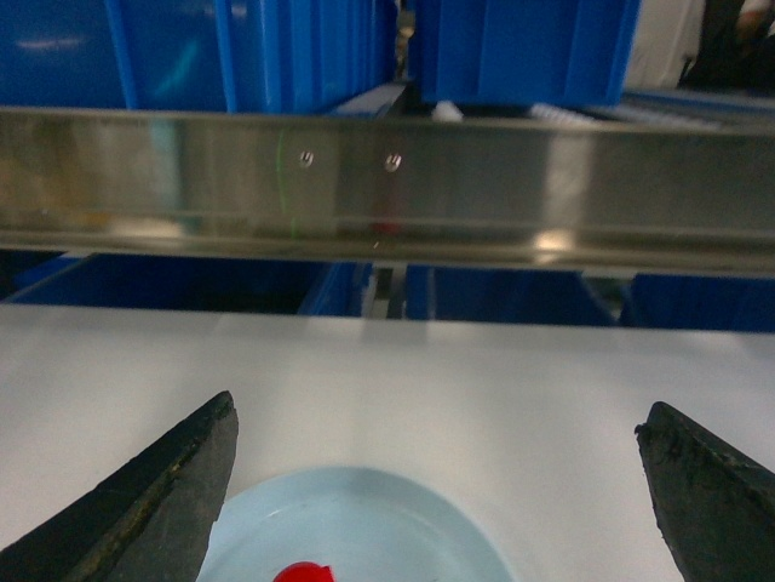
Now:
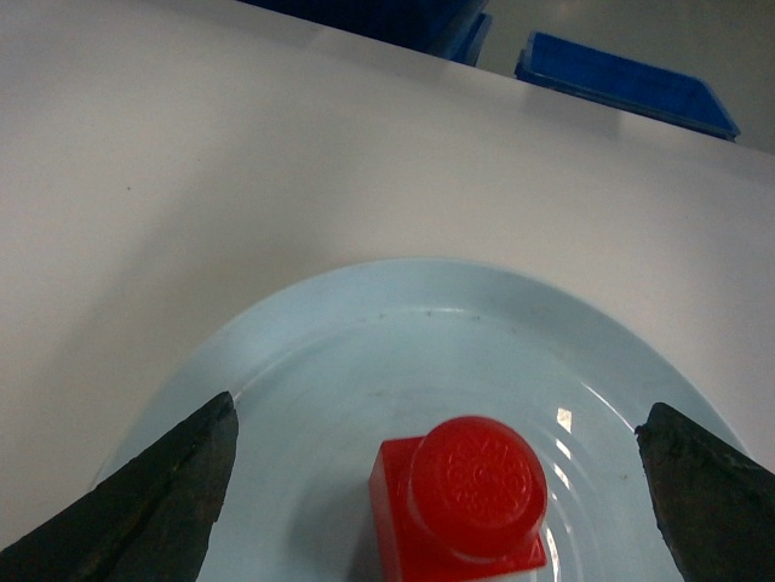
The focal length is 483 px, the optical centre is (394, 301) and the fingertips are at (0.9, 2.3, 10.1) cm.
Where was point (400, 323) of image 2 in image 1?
[287, 515]
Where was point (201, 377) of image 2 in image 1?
out of view
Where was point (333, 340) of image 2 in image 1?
[245, 539]
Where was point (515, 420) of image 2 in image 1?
[361, 562]
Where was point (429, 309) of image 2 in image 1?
[304, 502]
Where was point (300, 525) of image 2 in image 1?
out of view
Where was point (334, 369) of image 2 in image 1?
[246, 559]
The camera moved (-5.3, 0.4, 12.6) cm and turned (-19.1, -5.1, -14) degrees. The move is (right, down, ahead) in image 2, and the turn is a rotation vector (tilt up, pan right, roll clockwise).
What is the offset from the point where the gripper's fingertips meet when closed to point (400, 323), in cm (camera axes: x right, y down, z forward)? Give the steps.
Same point in image 1: (287, 515)
Lens distortion: small
Corrected for the turn = (287, 515) rotated by (19.1, 5.1, 14) degrees = (312, 317)
Shift in x = 312 - 400 = -88 px
Pixels from centre = 312 - 394 = -82 px
Depth = (focal length · move right - pixels from centre · move ahead) / shift = (483 · (-5.3) - (-82) · 12.6) / (-88) = (-2559.9 - (-1033.2)) / (-88) = -1526.7 / (-88) = 17.3 cm
Right of the camera = (x - centre x) · depth / focal length = (400 - 394) · 17.3 / 483 = 0.2 cm
Down from the camera = (y - centre y) · depth / focal length = (323 - 301) · 17.3 / 483 = 0.8 cm
From the fingertips = (right, down, depth) - fingertips = (0.2, 0.8, 17.3) - (0.9, 2.3, 10.1) = (-0.7, -1.5, 7.2) cm
Is that point where the fingertips would close? no
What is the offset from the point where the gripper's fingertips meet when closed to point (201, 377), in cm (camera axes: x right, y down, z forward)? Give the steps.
Same point in image 1: out of view, so can't triangulate
Depth by eye ≈ 14.0 cm
Right of the camera = (x - centre x) · depth / focal length = (201 - 394) · 14.0 / 483 = -5.6 cm
Down from the camera = (y - centre y) · depth / focal length = (377 - 301) · 14.0 / 483 = 2.2 cm
From the fingertips = (right, down, depth) - fingertips = (-5.6, 2.2, 14.0) - (0.9, 2.3, 10.1) = (-6.5, -0.1, 3.9) cm
Is that point where the fingertips would close? no
